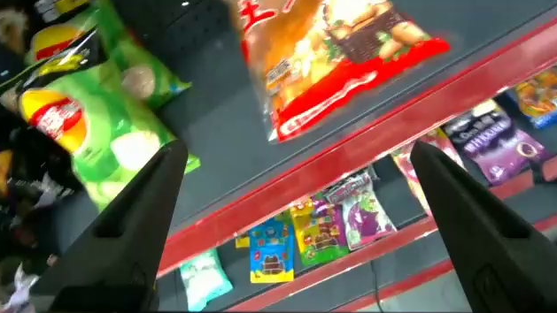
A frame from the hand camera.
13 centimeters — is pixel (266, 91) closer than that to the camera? No.
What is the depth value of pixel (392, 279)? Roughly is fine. 89 centimeters or so.
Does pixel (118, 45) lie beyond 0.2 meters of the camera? Yes.
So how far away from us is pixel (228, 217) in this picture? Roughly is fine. 31 centimeters from the camera.
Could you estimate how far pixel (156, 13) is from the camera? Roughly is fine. Estimated at 43 centimeters.
